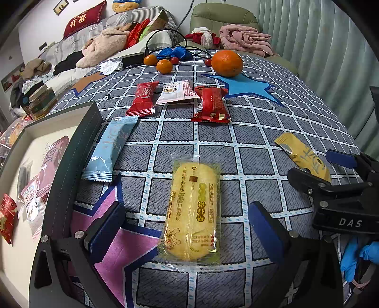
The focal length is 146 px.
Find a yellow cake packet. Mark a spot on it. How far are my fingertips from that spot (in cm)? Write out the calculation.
Where the fingertips would meet: pixel (185, 199), depth ≈ 13.1 cm
Yellow cake packet: pixel (191, 210), depth ≈ 9.8 cm
Forward = object depth − fingertip depth = 9.8 − 13.1 = -3.3 cm
Right of the fingertips ≈ 0.4 cm
Down from the fingertips ≈ -0.1 cm
Total distance = √(forward² + right² + down²) = √((-3.3)² + 0.4² + (-0.1)²) = 3.3 cm
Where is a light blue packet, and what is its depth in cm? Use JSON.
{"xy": [109, 147], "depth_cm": 13.1}
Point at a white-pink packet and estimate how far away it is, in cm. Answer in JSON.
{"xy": [179, 91], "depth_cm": 18.6}
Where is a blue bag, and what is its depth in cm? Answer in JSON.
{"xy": [174, 52], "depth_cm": 33.0}
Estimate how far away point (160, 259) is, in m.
0.09
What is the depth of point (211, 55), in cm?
39.2
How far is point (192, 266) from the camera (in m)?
0.09
